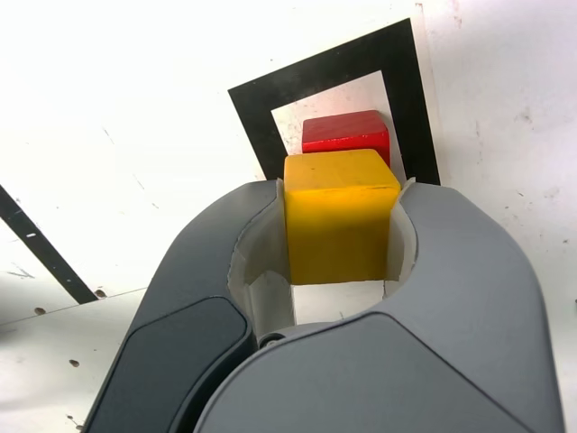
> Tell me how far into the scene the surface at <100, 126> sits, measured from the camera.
~20.7 centimeters
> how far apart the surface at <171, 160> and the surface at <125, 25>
~7.4 centimeters
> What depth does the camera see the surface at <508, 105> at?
~18.3 centimeters
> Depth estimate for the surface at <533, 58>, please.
~17.1 centimeters
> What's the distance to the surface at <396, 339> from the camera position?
~6.1 centimeters
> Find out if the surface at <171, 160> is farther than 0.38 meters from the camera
No
